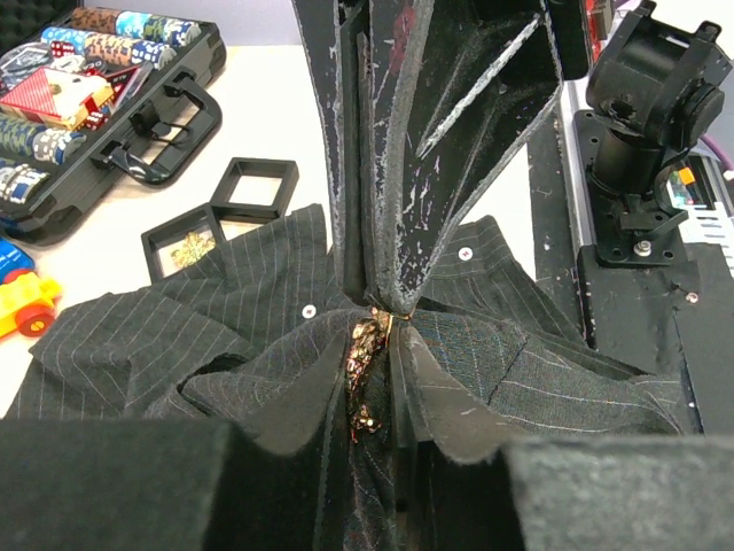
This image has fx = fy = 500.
The camera sees the surface at x=190, y=334 at a depth of 35.1 cm.
The distance from the camera to the surface at x=8, y=253 comes out to 44.4 cm.
Comparing how far the surface at x=483, y=123 and the surface at x=99, y=382 are from the camera, the farther is the surface at x=99, y=382.
The depth of the surface at x=85, y=416 is 31.8 cm.
The z-distance from the camera to the surface at x=578, y=313 is 39.9 cm.
